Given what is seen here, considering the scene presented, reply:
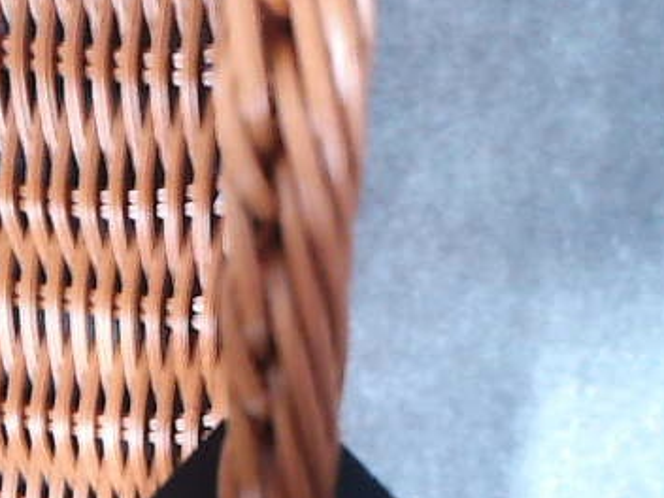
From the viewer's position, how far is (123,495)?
0.155m

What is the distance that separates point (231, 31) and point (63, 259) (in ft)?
0.267

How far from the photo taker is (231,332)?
0.089m

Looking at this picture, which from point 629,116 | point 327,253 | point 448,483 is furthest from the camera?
point 448,483

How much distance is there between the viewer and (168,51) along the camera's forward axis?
13.9cm

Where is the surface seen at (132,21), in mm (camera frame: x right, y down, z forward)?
(-33, -37, 139)

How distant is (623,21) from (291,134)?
74 mm

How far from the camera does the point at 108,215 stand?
14.7 centimetres

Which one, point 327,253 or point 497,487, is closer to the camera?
point 327,253

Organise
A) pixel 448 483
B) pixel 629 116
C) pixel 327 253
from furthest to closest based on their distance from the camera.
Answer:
pixel 448 483
pixel 629 116
pixel 327 253

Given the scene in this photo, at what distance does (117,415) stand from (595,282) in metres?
0.087

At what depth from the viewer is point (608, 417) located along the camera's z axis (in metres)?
0.149

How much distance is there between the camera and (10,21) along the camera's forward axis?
0.471 feet

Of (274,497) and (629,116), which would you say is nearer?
(274,497)

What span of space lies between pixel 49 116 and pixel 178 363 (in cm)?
4.8

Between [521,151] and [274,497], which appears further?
[521,151]

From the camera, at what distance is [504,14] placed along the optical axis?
137 mm

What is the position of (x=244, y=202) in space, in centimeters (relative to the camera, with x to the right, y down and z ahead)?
(-0.9, -0.5, 8.5)

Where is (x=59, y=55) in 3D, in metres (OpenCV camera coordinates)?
(-0.046, -0.033, 0.144)

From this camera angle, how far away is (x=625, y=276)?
0.470 feet

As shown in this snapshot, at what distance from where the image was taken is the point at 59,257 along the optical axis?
150mm

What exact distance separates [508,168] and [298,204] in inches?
2.65
